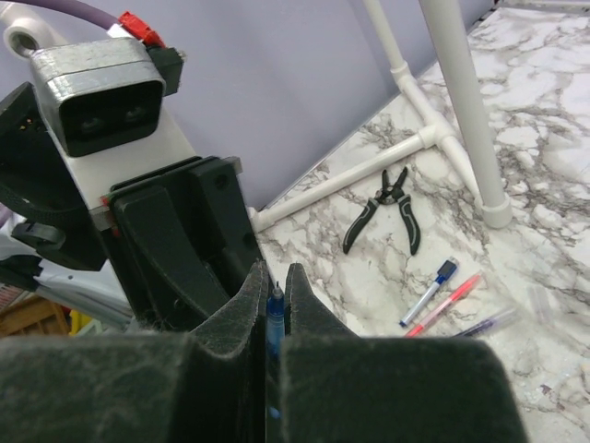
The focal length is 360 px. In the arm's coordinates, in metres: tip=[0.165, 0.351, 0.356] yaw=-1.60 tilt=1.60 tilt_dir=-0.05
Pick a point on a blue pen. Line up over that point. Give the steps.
Blue pen: pixel (275, 305)
Spot straight below the gripper: (458, 432)
Error right in the picture ≈ 0.017 m, ignoring height (the point only appears left of the landing spot because of the viewpoint)
Error up in the picture ≈ -0.036 m, ignoring height (the point only appears above the landing spot because of the viewpoint)
Picture right, in the arm's axes = (cos(yaw), sin(yaw)) = (cos(-1.60), sin(-1.60)) = (-0.029, -1.000)
Picture up, in the arm's axes = (-sin(yaw), cos(yaw)) = (1.000, -0.029)
Move = error right × picture right + error up × picture up = 0.017 × (-0.029, -1.000) + (-0.036) × (1.000, -0.029) = (-0.036, -0.016) m
Target = tip + move = (0.165, 0.351) + (-0.036, -0.016) = (0.129, 0.335) m
Length of the move = √((-0.036)² + (-0.016)²) = 0.039 m
Lined up before moving (within 0.02 m)? 0.039 ≥ 0.02, so no
